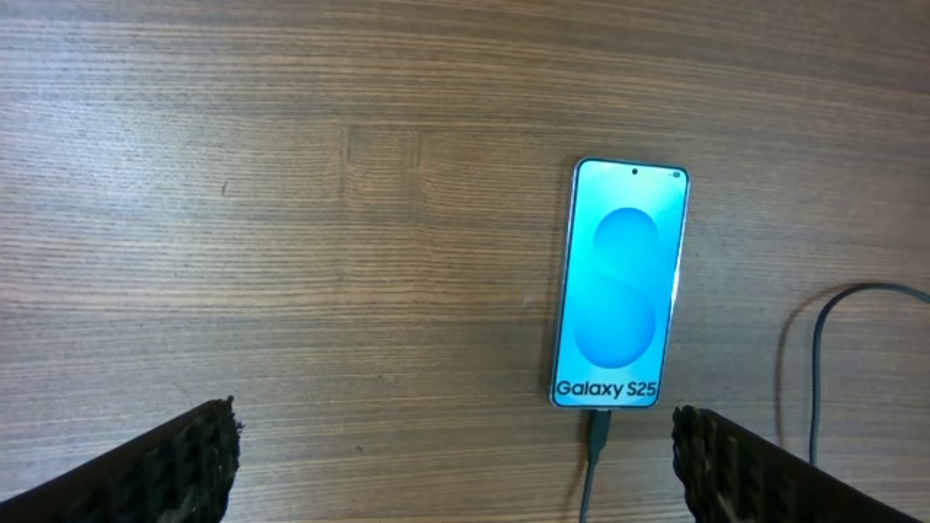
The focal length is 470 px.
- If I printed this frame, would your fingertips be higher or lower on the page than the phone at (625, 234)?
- Lower.
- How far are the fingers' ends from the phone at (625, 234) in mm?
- About 202 millimeters.
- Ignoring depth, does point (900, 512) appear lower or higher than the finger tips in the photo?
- Lower.
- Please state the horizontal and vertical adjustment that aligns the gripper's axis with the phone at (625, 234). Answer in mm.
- 91 millimeters to the right, then 31 millimeters down.
